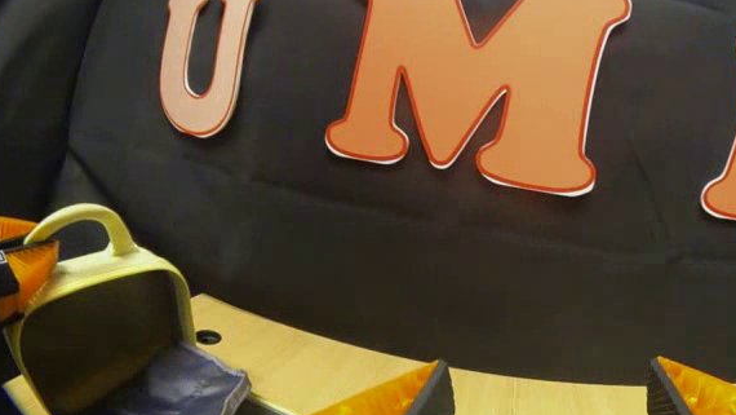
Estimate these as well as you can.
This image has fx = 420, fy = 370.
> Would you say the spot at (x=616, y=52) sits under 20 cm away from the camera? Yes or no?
No.
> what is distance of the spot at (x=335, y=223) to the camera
Roughly 57.5 cm.
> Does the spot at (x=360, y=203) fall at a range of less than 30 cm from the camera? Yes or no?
No.
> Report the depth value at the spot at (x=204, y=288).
77.0 cm from the camera.
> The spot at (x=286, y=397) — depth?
53.8 cm, roughly.
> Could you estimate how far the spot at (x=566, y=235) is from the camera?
45.5 cm from the camera.
